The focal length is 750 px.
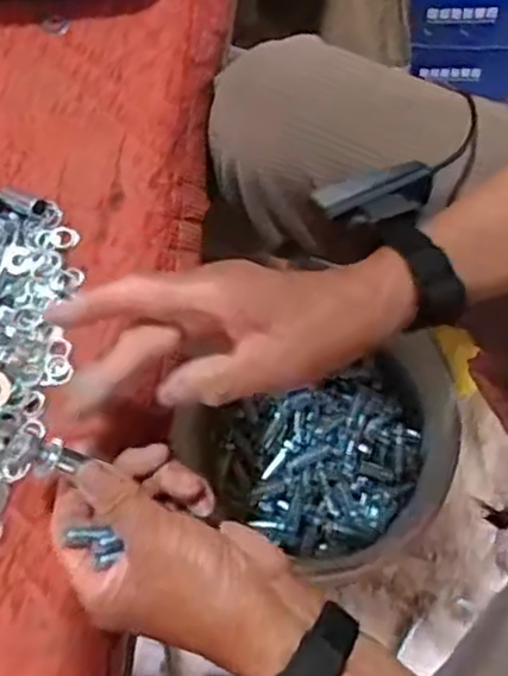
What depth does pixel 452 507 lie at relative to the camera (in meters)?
0.881

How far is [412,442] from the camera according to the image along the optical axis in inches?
31.98

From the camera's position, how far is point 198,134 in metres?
0.516

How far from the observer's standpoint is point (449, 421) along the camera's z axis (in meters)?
0.720

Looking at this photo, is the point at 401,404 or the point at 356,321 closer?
the point at 356,321

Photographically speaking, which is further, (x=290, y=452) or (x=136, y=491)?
(x=290, y=452)

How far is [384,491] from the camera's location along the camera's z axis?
793 mm

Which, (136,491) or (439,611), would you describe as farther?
(439,611)

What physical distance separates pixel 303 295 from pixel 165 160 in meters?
0.178

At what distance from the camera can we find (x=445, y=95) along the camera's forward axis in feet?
1.559

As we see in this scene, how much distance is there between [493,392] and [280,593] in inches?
14.11

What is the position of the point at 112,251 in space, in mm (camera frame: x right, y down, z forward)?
(-89, -56, 482)

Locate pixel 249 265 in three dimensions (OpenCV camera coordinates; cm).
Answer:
(-0.2, -3.7, 37.6)

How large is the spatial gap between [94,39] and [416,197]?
271 mm

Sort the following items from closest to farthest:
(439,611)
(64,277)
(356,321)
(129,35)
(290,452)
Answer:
(356,321) → (64,277) → (129,35) → (290,452) → (439,611)

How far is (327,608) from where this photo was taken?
39.8 centimetres

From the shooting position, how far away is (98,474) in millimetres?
406

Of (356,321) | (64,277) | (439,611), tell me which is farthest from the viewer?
(439,611)

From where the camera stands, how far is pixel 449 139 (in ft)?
1.555

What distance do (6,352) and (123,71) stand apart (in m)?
0.206

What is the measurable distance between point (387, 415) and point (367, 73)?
423mm

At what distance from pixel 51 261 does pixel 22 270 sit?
0.73 inches

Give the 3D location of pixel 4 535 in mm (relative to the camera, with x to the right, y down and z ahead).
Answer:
(-132, 102, 442)
